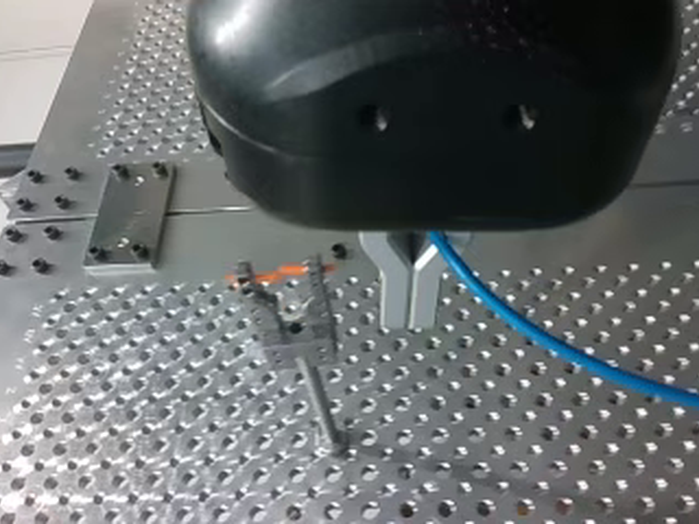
Operator: Can you tell how far the clip at 295,348 is from the camera (centimeters)? Digits only.
Robot: 27.6
Operator: distance from camera to the point at 350,254 (centimeters)? Digits only.
Robot: 45.3
Operator: How much distance separates the camera from the point at 520,365 (centimeters)? Digits only.
Robot: 38.9
Operator: between the point at 387,352 and the point at 51,81 which is further from camera
Robot: point at 51,81
Operator: How far does the camera sit from the point at 601,319 (centimeters)? Digits only.
Robot: 40.2
Operator: Of the point at 75,306 and the point at 33,453, which lies nearer to the camera?
Robot: point at 33,453
